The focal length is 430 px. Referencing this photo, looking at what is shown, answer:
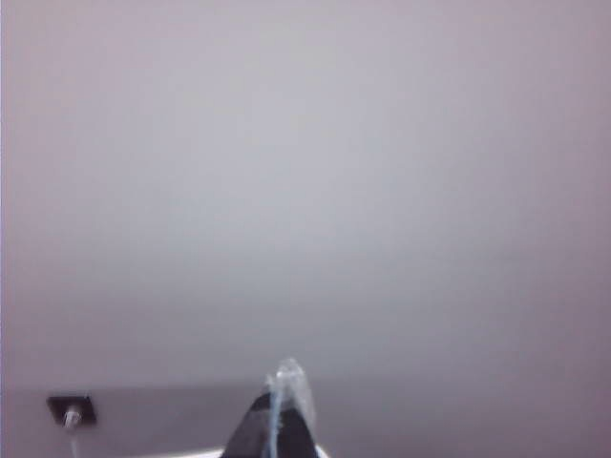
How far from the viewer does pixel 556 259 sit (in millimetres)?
801

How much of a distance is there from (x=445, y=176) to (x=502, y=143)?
0.104 metres

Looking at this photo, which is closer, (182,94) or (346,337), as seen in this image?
(182,94)

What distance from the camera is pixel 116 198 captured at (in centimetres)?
71.8

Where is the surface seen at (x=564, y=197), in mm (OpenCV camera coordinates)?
(441, -53, 759)

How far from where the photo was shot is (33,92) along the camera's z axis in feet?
2.143

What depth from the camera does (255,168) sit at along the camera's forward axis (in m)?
0.710

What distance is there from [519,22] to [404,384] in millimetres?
694

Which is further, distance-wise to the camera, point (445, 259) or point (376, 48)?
point (445, 259)

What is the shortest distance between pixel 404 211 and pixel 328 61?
27.8 cm

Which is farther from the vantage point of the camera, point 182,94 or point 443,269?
point 443,269

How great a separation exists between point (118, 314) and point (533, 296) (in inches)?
30.80

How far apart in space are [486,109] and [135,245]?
0.629 metres

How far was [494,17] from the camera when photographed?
650 mm

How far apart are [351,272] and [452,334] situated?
0.825 feet

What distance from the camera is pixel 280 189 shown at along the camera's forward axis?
72.7 cm

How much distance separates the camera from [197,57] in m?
0.648

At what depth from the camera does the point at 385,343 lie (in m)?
0.863

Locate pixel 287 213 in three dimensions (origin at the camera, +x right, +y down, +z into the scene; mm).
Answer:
(-40, -25, 743)

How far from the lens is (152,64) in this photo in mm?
647

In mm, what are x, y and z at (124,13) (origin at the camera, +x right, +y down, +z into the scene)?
(-266, -306, 623)
